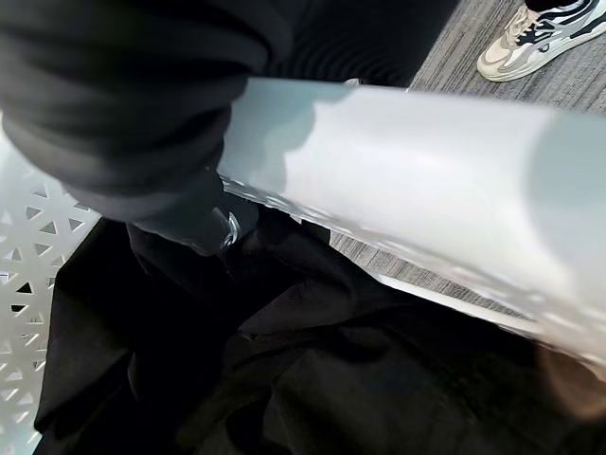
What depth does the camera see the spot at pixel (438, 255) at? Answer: 6.9 centimetres.
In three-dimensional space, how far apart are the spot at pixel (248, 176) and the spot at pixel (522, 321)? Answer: 7.7 centimetres.
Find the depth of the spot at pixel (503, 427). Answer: 10.2 centimetres.
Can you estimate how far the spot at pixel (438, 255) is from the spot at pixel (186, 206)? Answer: 6.5 centimetres.
